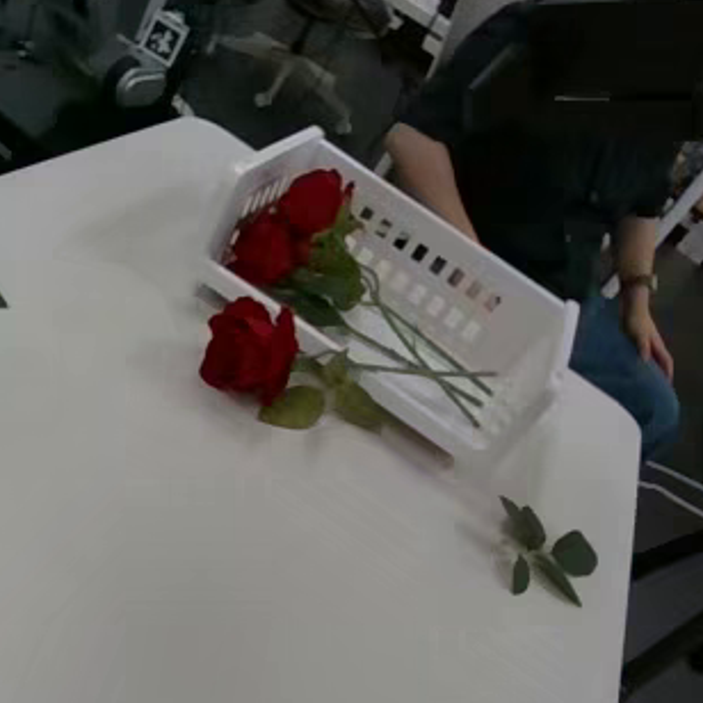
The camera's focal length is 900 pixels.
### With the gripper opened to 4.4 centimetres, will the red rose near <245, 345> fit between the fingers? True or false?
False.

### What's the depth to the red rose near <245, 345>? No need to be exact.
Approximately 74 centimetres.

